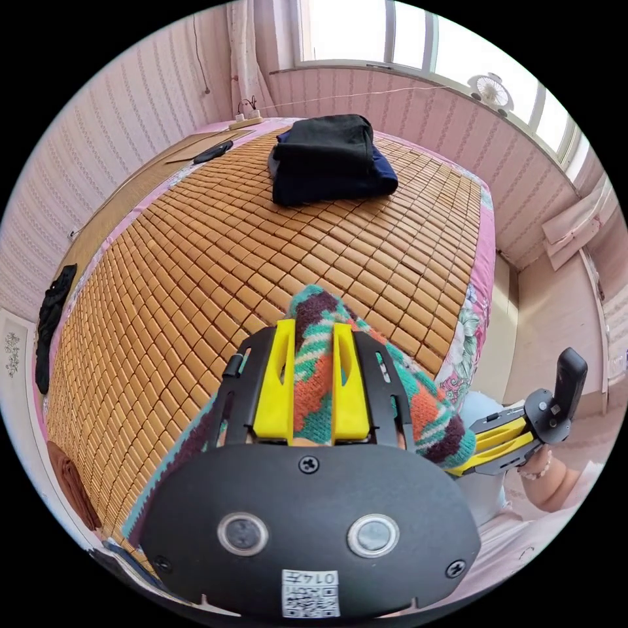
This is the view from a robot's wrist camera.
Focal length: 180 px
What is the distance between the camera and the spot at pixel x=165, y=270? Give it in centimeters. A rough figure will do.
Its depth is about 31 centimeters.

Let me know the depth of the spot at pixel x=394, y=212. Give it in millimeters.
Roughly 335 millimeters.

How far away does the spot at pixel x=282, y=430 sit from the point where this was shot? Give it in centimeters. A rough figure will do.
Somewhere near 6 centimeters.

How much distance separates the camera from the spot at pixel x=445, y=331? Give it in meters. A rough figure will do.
Maybe 0.25 meters.

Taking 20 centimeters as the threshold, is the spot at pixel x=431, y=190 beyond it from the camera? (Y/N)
Y

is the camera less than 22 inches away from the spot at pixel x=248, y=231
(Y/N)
Y

